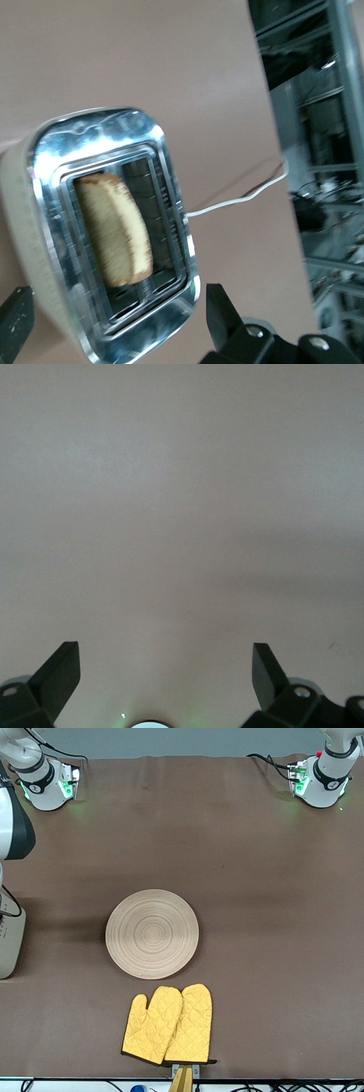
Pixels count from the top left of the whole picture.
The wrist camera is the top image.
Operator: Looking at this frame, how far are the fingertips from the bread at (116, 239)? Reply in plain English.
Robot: Measured from the fingertips, the bread at (116, 239) is 9 centimetres away.
